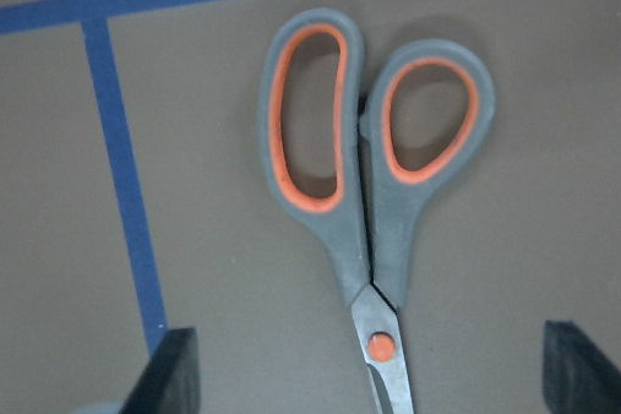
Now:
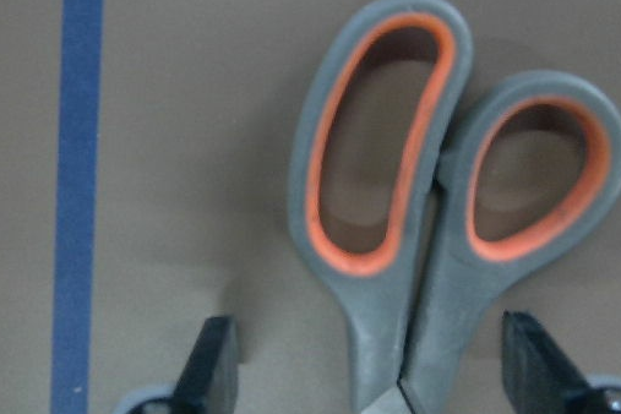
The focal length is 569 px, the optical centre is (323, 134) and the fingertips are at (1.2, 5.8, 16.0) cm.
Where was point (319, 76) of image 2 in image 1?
[262, 83]
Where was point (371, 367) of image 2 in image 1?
[347, 275]
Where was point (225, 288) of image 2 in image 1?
[241, 241]
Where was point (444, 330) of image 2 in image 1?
[389, 239]
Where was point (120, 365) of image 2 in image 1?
[184, 305]
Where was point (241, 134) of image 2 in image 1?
[224, 131]
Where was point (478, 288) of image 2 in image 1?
[406, 205]
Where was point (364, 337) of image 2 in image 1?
[336, 254]
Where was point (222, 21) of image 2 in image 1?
[194, 59]
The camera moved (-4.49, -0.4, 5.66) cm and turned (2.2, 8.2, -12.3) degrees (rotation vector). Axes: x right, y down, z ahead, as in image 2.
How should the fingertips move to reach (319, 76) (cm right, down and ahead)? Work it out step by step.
Same point in image 1: (262, 83)
Lens distortion: small
With the camera's turn undone = (262, 83) rotated by (-2.2, -8.2, 12.3) degrees = (189, 83)
Parallax in x = 189 - 319 = -130 px
Pixels from centre = 189 - 323 = -134 px
Depth = (focal length * move right - pixels from centre * move ahead) / parallax = (569 * (-4.49) - (-134) * 5.66) / (-130) = (-2554.81 - (-758.44)) / (-130) = -1796.37 / (-130) = 13.8 cm
Right of the camera = (x - centre x) * depth / focal length = (319 - 323) * 13.8 / 569 = -0.1 cm
Down from the camera = (y - centre y) * depth / focal length = (76 - 134) * 13.8 / 569 = -1.4 cm
Offset = (right, down, depth) - fingertips = (-0.1, -1.4, 13.8) - (1.2, 5.8, 16.0) = (-1.3, -7.2, -2.2) cm
Would the fingertips close on that exact spot? no
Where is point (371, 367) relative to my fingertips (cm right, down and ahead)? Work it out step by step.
Same point in image 1: (347, 275)
Lens distortion: small
With the camera's turn undone = (347, 275) rotated by (-2.2, -8.2, 12.3) degrees = (232, 293)
Parallax in x = 232 - 371 = -139 px
Pixels from centre = 232 - 323 = -91 px
Depth = (focal length * move right - pixels from centre * move ahead) / parallax = (569 * (-4.49) - (-91) * 5.66) / (-139) = (-2554.81 - (-515.06)) / (-139) = -2039.75 / (-139) = 14.7 cm
Right of the camera = (x - centre x) * depth / focal length = (371 - 323) * 14.7 / 569 = 1.2 cm
Down from the camera = (y - centre y) * depth / focal length = (367 - 134) * 14.7 / 569 = 6.0 cm
Offset = (right, down, depth) - fingertips = (1.2, 6.0, 14.7) - (1.2, 5.8, 16.0) = (0.0, 0.2, -1.3) cm
Would the fingertips close on that exact spot? yes
